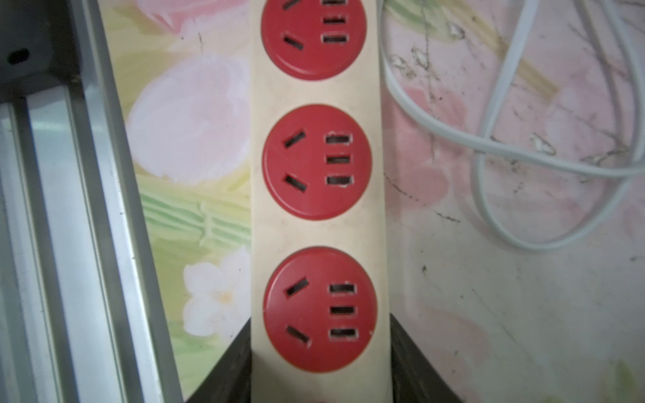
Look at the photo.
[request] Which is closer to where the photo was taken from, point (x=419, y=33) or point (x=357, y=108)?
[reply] point (x=357, y=108)
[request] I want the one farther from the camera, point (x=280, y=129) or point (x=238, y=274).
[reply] Point (x=238, y=274) sits farther back.
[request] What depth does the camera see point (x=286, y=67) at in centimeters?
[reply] Approximately 7.7 cm.
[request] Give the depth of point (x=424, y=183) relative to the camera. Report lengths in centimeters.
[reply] Looks like 10.3 cm.
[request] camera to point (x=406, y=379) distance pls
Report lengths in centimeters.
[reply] Point (x=406, y=379) sits about 6.8 cm away.
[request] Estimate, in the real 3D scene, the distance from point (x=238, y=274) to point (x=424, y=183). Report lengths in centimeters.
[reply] Around 9.5 cm, point to point.
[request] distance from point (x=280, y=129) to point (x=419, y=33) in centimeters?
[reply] Close to 8.6 cm.
